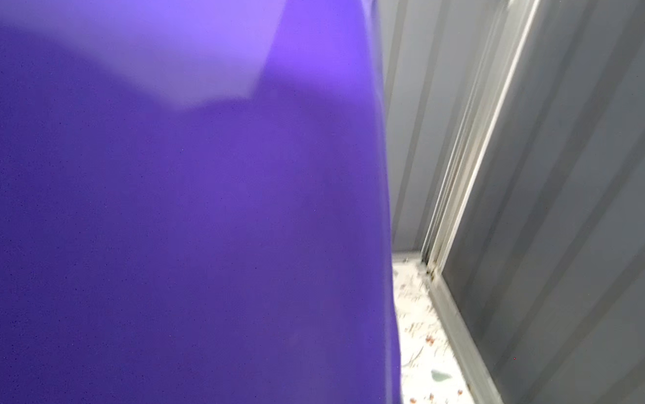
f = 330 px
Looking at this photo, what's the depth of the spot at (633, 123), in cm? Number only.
28.0
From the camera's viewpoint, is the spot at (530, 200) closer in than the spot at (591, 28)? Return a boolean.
false
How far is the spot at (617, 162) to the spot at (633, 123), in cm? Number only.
3.3
